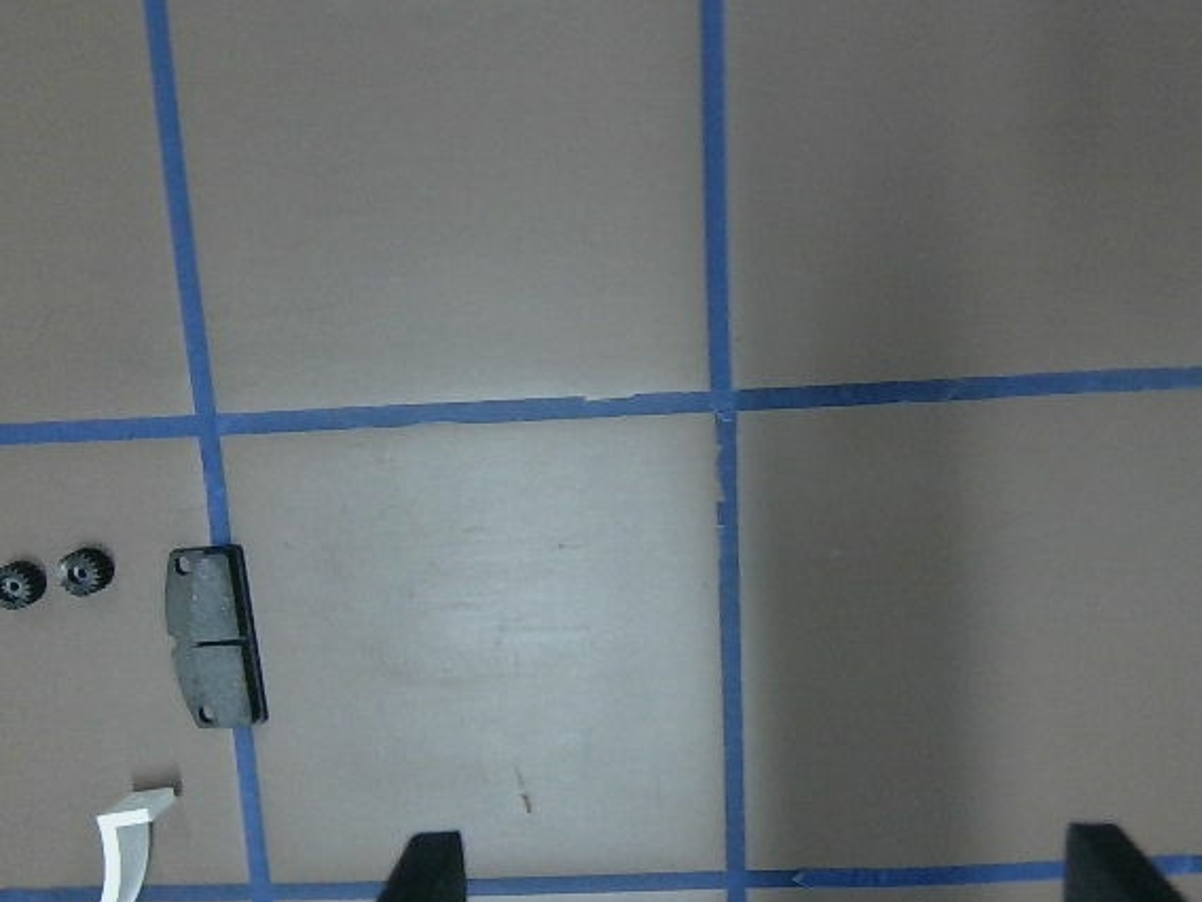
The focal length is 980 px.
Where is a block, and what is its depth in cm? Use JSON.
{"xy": [219, 636], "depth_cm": 46.3}
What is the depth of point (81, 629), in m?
0.475
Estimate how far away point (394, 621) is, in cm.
47.0
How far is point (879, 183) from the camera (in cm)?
42.9
